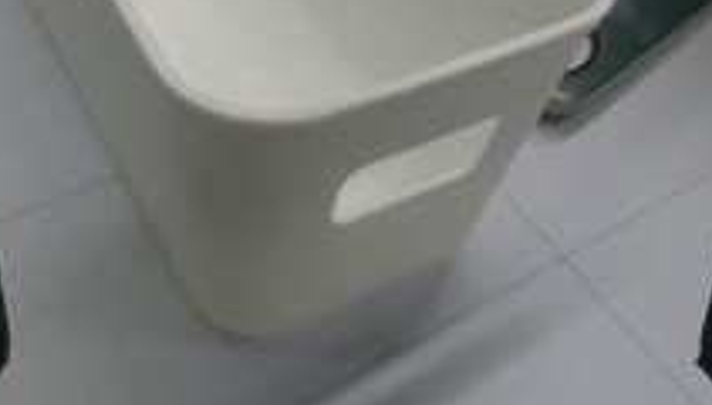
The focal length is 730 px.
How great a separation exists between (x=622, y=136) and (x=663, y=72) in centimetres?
4.2

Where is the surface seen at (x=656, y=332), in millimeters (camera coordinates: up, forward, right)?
(-38, 216, 87)

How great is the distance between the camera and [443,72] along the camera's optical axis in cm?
13.0

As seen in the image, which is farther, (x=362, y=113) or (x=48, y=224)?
(x=48, y=224)

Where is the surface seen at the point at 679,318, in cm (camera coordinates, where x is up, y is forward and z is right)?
(-3.5, 22.0, 9.5)

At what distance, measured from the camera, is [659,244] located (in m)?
0.236

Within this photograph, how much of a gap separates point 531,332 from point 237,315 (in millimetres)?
86

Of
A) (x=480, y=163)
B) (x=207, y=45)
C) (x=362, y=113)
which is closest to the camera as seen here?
(x=362, y=113)

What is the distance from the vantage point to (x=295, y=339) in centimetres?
19.7

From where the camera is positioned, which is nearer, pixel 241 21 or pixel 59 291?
pixel 59 291

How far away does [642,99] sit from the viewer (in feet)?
0.910

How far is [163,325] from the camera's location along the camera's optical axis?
0.194 metres

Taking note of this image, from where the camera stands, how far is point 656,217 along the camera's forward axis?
24.3 cm

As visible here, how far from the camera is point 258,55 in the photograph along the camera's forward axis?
10.26 inches

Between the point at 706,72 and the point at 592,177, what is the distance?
0.260 feet

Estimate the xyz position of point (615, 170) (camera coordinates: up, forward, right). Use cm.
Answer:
(1.0, 25.4, 8.7)

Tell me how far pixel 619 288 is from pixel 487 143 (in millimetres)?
87

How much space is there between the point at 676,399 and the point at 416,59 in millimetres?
122

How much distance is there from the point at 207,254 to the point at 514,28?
0.300 feet

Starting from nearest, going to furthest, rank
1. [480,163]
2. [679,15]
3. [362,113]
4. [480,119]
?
[362,113] → [480,119] → [480,163] → [679,15]

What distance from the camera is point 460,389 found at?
7.69 inches

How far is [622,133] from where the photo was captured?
0.870 ft

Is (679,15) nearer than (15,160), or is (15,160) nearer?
(15,160)
